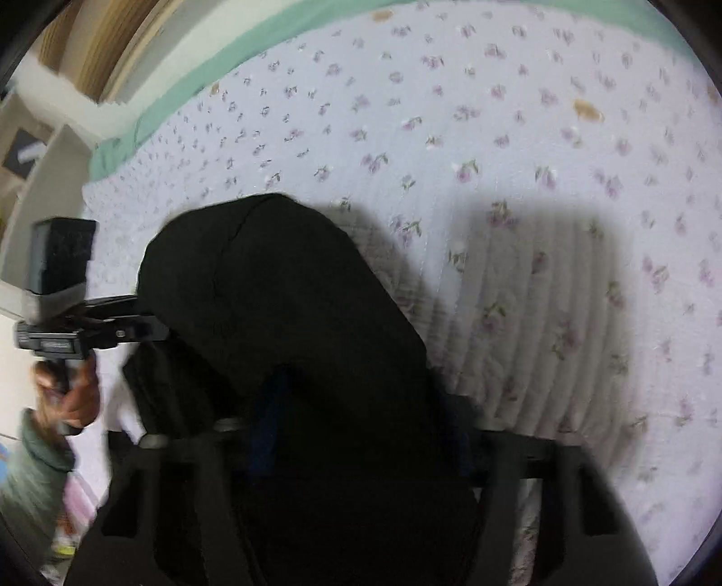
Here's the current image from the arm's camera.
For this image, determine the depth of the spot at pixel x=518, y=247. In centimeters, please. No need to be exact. It's about 11 cm away.
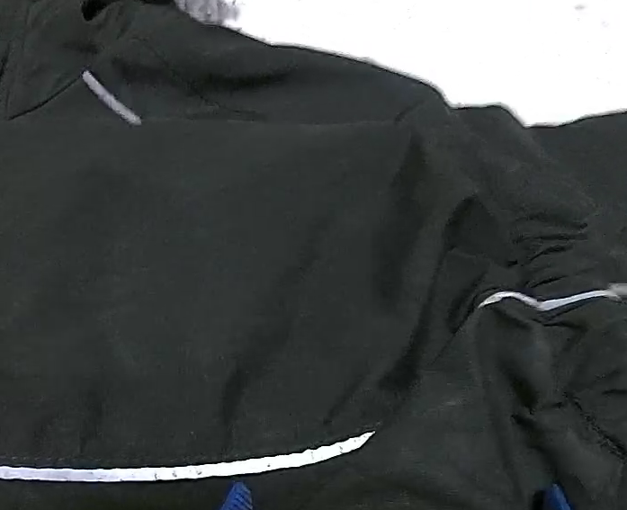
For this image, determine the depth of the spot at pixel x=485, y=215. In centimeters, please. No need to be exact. It's about 18 cm away.
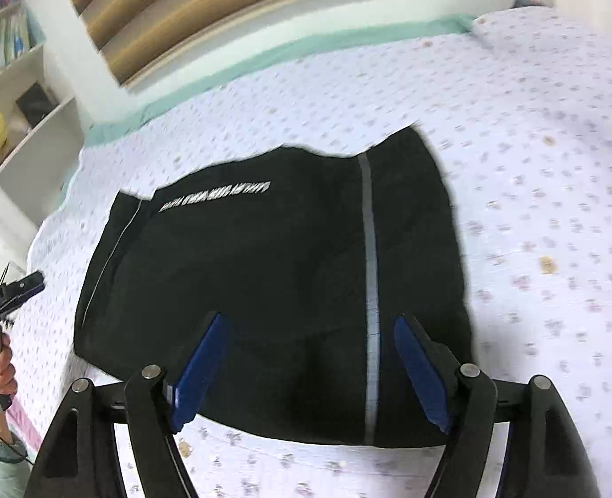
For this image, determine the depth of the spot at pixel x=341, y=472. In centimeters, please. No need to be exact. It's about 14 cm away.
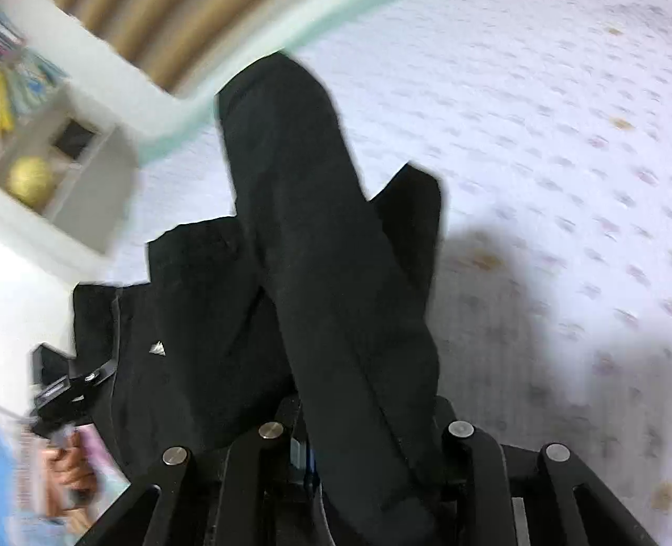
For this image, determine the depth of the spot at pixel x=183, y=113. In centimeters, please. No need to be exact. It's about 112 cm away.
